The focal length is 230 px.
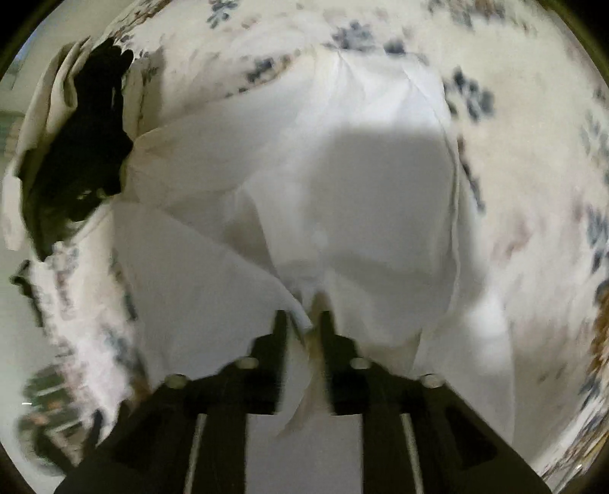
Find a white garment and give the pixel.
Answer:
(343, 198)

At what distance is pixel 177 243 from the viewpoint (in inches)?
4.50

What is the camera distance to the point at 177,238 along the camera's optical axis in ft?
0.38

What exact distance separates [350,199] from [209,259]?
0.08 metres

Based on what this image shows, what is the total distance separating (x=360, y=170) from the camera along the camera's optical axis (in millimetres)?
109

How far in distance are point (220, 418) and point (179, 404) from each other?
0.54 inches

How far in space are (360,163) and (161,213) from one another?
0.376ft

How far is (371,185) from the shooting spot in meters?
0.11

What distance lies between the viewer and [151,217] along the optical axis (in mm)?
116

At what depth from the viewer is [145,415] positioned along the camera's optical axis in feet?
0.14

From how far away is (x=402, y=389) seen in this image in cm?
6.0

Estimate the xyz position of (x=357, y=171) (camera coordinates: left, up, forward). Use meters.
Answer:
(-0.027, 0.043, 0.109)

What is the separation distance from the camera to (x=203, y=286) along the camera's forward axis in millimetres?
115

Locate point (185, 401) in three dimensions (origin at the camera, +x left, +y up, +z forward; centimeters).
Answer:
(3.5, -4.3, 5.2)
